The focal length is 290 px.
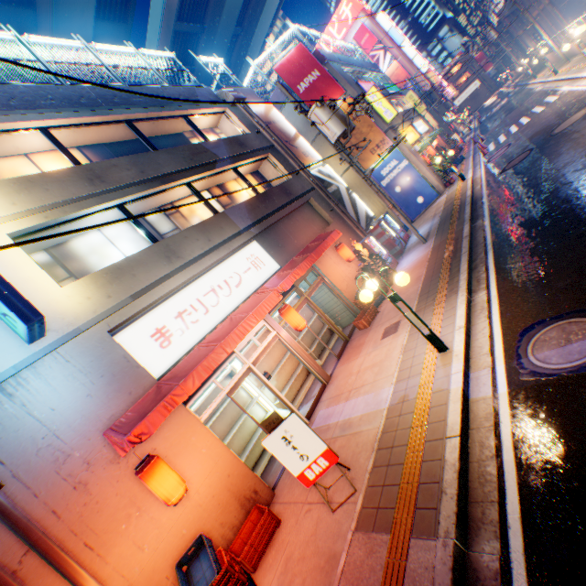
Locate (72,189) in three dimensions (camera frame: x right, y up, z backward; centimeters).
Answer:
(-584, 273, -777)

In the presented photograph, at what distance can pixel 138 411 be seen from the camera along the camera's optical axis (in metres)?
5.86

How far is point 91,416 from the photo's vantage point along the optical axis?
568cm

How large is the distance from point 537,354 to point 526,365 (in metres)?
0.25

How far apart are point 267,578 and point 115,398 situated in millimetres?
4334

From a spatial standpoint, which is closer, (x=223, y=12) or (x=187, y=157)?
(x=187, y=157)

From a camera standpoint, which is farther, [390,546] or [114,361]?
[114,361]

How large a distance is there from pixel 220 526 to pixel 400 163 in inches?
834

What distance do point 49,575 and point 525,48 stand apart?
66.5 metres

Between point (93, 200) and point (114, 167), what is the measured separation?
1.59 m

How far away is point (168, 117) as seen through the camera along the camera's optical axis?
11820 millimetres

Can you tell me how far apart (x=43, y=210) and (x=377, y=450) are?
9202 millimetres

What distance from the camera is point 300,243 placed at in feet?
42.2

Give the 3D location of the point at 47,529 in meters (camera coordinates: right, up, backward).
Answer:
(-3.93, -3.78, -4.68)

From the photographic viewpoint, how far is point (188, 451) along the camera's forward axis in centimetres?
631

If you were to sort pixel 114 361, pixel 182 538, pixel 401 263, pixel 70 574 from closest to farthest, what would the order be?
pixel 70 574, pixel 182 538, pixel 114 361, pixel 401 263

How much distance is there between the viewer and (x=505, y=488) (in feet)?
11.7

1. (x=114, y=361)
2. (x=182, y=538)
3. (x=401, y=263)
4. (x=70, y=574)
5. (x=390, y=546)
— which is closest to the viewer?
(x=390, y=546)

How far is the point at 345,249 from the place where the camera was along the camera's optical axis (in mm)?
12734

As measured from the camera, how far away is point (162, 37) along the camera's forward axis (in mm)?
25250

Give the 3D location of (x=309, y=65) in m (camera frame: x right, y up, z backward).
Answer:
(1.11, 14.94, -19.23)

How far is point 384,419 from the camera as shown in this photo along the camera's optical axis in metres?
5.97
